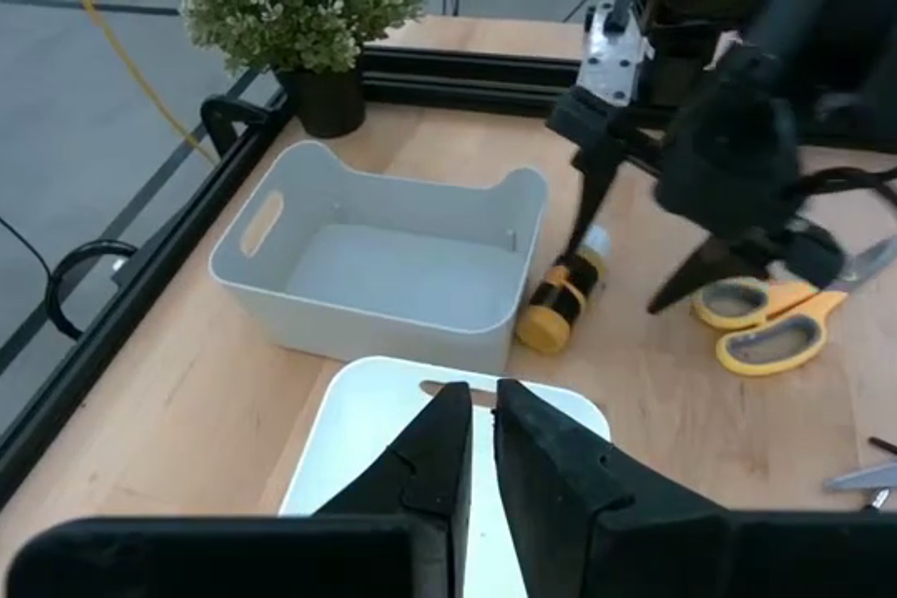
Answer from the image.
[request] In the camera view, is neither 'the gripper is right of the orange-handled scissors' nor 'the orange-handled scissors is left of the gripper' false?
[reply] no
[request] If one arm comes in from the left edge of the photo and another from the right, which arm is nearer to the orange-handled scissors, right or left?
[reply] right
